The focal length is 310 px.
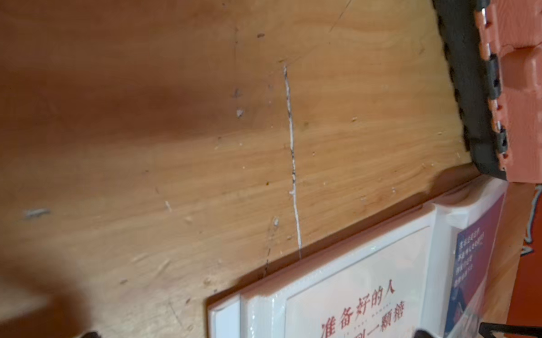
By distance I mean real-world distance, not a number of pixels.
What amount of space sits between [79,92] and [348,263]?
0.516ft

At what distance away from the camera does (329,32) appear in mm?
149

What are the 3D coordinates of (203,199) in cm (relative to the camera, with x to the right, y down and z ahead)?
(-2.7, 1.1, 11.9)

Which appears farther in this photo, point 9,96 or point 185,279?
point 185,279

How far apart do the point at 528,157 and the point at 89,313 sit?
0.313 metres

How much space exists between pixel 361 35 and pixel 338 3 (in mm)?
23

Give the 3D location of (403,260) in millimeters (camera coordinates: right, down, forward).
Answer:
(94, 62, 223)

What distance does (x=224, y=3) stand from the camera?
0.111m

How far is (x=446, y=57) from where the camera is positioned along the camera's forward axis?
9.13 inches

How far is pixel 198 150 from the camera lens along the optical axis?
0.114 m

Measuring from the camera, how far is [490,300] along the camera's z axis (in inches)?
18.44

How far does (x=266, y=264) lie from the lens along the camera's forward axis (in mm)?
149

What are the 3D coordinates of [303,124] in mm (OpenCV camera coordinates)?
(15, -20, 148)

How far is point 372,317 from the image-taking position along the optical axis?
8.27 inches

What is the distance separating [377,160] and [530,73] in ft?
0.338

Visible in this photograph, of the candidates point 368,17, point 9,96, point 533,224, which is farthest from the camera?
point 533,224

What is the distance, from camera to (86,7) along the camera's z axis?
0.084 metres

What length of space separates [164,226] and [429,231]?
20.9 centimetres

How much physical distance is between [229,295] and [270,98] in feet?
0.275

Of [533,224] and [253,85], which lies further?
[533,224]

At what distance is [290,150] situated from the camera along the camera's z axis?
0.476 feet

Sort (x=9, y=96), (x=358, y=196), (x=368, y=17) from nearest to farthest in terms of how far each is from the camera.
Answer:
(x=9, y=96), (x=368, y=17), (x=358, y=196)

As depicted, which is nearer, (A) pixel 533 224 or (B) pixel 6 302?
(B) pixel 6 302
